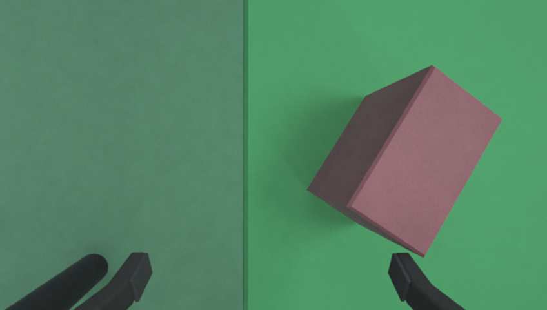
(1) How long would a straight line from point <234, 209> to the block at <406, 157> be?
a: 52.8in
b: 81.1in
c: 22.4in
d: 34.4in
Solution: d: 34.4in
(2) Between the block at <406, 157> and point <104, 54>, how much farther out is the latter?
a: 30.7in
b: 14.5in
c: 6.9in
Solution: a: 30.7in
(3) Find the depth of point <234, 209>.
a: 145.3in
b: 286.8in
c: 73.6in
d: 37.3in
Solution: d: 37.3in
